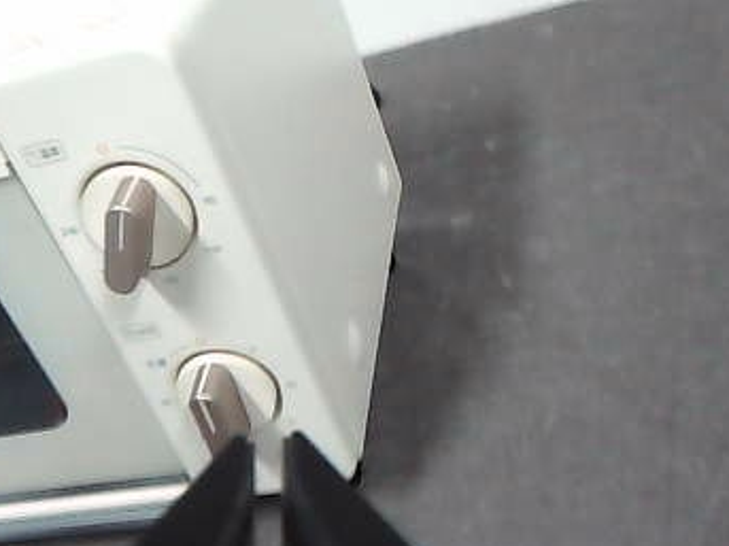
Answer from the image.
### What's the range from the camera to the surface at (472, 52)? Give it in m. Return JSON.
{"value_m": 0.68}

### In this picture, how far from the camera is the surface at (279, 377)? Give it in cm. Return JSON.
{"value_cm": 32}

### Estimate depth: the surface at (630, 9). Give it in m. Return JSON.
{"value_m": 0.66}

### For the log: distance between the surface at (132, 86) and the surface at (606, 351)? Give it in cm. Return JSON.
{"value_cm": 23}

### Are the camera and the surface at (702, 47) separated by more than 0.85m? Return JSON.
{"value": false}

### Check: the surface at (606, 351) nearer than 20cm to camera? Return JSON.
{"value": false}

